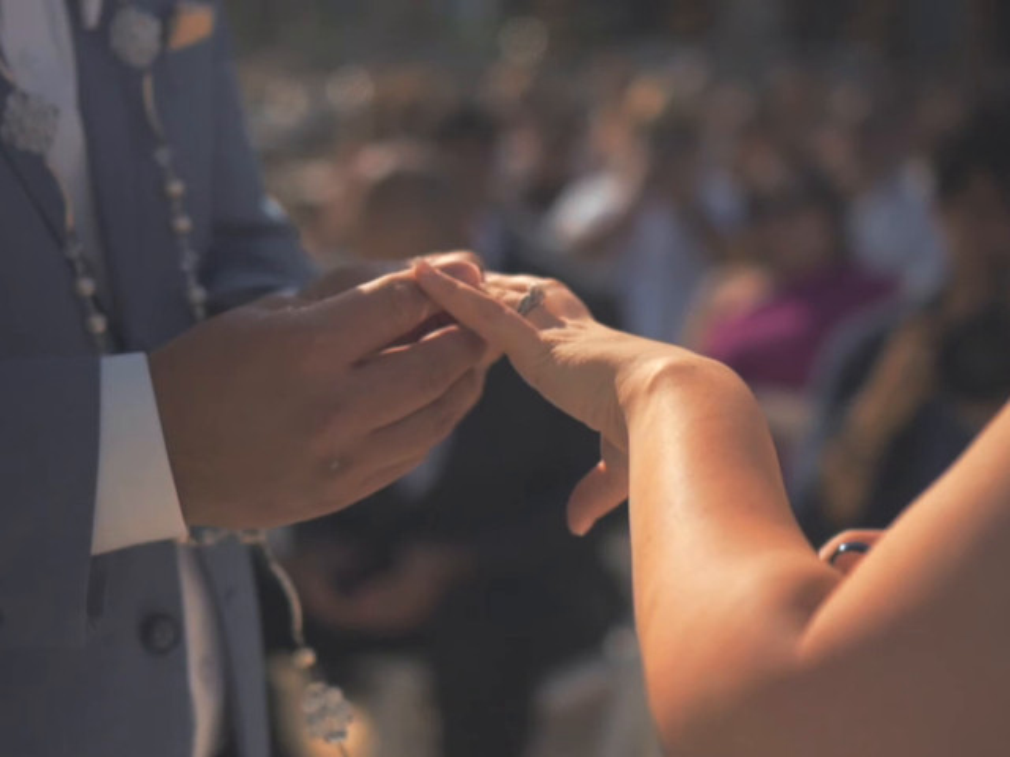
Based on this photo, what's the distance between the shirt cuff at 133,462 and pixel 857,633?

362mm

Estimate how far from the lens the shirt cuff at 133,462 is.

1028mm

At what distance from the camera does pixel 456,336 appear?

1084mm

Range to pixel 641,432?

926mm

